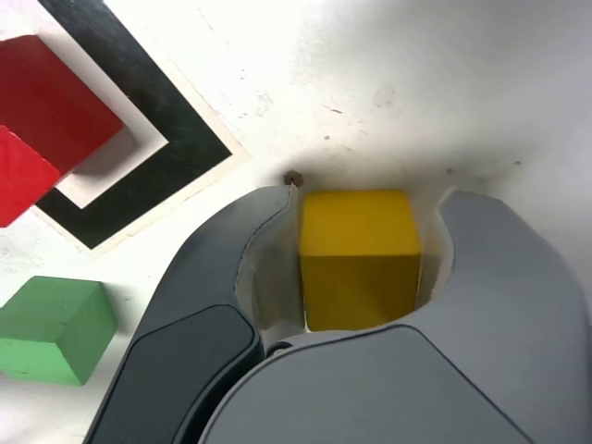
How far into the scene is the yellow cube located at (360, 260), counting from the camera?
0.116m.
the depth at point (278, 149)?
0.141m.
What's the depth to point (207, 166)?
0.149m.
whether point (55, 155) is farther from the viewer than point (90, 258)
No.
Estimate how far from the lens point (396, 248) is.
0.116m.
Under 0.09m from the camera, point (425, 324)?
Yes.
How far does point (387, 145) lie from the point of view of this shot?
0.136m.
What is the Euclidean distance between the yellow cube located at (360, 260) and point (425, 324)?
0.054m.
